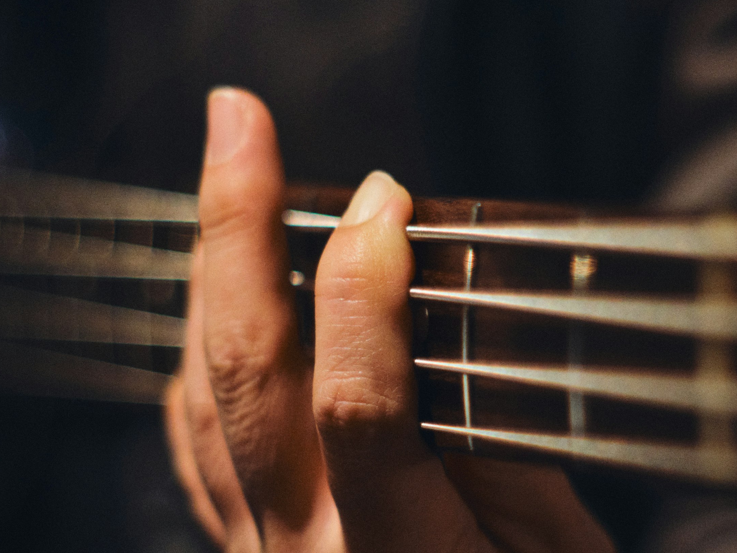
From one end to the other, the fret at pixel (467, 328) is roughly 45 mm.
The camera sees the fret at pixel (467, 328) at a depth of 176 mm.
